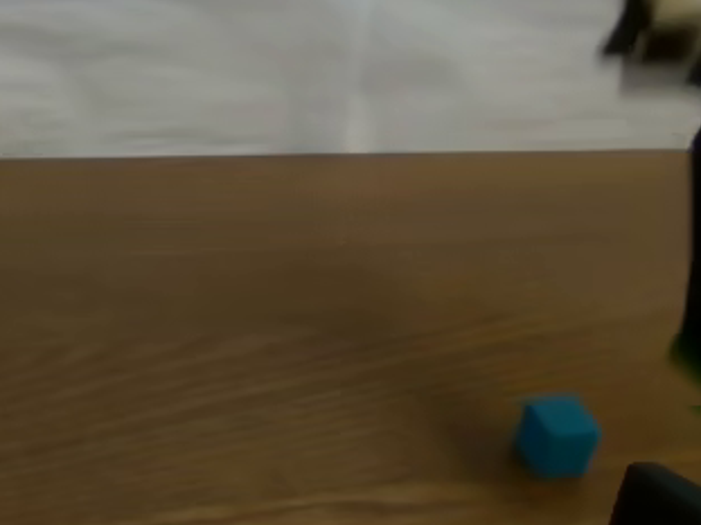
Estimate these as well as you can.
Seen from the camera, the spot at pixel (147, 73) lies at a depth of 591mm.
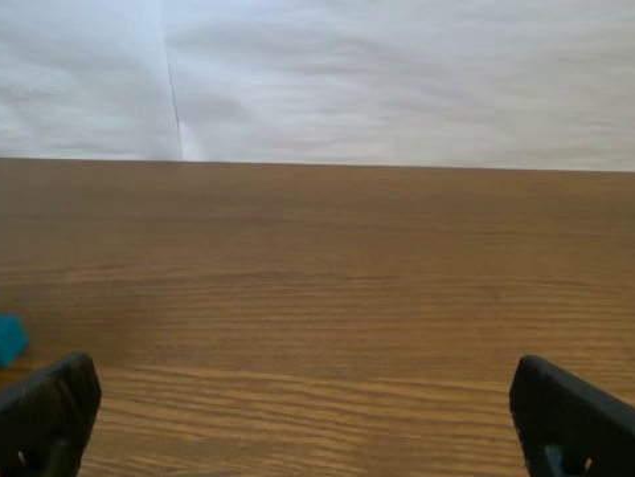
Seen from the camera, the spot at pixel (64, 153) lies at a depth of 650mm.
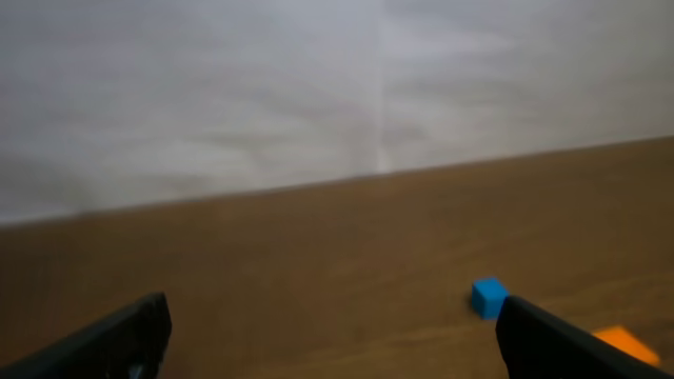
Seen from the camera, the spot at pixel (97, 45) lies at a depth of 500mm.
